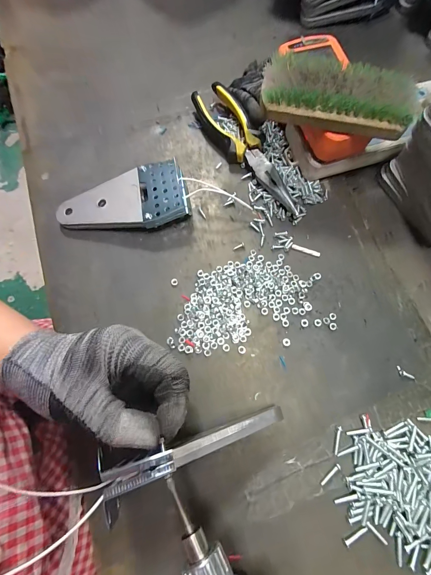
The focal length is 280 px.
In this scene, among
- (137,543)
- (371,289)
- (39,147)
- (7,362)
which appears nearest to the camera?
(7,362)

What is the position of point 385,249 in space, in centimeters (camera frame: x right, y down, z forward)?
(19.1, -4.3, 30.2)

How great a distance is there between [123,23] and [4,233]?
111.6cm

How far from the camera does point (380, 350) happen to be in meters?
0.265

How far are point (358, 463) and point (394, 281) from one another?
0.179 m

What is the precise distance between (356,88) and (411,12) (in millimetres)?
371

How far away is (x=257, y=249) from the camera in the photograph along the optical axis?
0.993ft

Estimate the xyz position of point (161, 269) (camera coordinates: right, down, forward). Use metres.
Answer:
(-0.055, -0.019, 0.302)

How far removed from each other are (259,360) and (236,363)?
0.071 feet

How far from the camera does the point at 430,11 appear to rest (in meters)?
0.418

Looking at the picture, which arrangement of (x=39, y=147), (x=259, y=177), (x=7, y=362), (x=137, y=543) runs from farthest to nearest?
(x=39, y=147), (x=259, y=177), (x=137, y=543), (x=7, y=362)

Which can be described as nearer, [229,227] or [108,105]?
[229,227]

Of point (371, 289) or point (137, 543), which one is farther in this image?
point (371, 289)

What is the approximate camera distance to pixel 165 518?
0.236m

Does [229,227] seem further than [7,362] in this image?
Yes

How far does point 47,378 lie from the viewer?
7.76 inches

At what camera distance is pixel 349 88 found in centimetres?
23.4

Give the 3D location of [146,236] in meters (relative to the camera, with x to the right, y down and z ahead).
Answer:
(-0.073, -0.055, 0.314)

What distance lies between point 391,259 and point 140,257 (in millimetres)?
272

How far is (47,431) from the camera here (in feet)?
0.933

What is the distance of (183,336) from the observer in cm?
27.6

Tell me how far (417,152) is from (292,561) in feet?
1.252

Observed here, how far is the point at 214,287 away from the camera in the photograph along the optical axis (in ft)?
0.927
